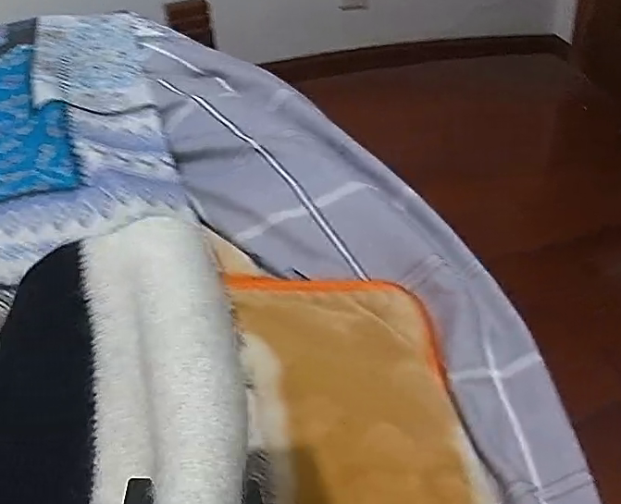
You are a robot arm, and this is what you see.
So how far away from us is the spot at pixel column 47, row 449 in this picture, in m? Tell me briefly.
Close to 0.119 metres.
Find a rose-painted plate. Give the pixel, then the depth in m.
This photo doesn't show any rose-painted plate.
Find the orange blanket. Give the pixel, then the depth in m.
column 351, row 415, 0.277 metres
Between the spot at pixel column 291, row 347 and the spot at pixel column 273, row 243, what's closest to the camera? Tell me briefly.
The closer one is the spot at pixel column 291, row 347.
